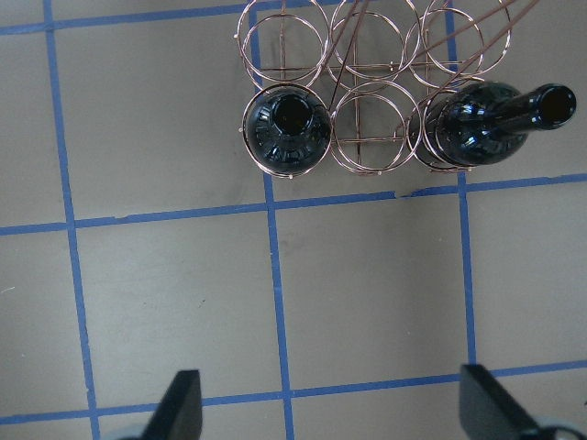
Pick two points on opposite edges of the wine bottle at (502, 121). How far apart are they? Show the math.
Actual size ≈ 6.3 cm
Opposite edges: (482, 82), (517, 149)
Apparent size = √((517 − 482)² + (149 − 82)²) = 76 px
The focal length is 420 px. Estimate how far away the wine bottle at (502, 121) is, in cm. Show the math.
Distance from the camera = focal length × actual size / apparent size = 420 × 6.3 / 76 = 34.8 cm
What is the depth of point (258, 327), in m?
0.531
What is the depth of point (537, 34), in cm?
51.7
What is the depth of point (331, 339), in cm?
53.3
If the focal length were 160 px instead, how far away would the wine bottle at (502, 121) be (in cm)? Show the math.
Distance from the camera = focal length × actual size / apparent size = 160 × 6.3 / 76 = 13.3 cm
